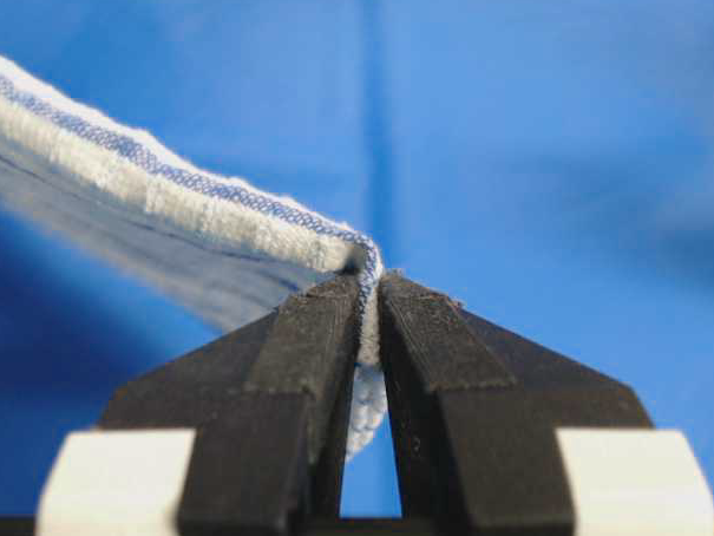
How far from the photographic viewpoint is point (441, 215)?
1.194ft

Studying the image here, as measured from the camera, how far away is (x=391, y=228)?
356 mm

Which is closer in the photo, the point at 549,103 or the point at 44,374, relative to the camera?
the point at 44,374

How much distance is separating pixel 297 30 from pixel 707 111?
9.00 inches

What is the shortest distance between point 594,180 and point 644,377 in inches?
4.06

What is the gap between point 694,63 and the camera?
0.428 metres

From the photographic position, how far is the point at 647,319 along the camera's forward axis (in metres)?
0.360

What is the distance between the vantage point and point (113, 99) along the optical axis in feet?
1.179

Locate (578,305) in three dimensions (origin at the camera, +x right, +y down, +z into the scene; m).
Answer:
(0.105, 0.018, 0.357)

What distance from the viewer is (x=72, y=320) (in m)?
0.312

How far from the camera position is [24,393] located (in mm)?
299

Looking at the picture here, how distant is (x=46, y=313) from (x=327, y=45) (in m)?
0.195

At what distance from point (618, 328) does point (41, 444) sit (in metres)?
0.259

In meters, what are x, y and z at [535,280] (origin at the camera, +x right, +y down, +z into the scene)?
(0.085, 0.006, 0.358)

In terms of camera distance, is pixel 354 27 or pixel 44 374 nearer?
pixel 44 374

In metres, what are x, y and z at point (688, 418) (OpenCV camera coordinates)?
(0.151, 0.068, 0.344)

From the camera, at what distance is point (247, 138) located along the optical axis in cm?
36.3

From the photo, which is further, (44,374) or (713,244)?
(713,244)

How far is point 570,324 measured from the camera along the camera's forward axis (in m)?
0.353

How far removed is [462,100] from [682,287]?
0.144 meters

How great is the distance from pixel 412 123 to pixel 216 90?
0.327ft
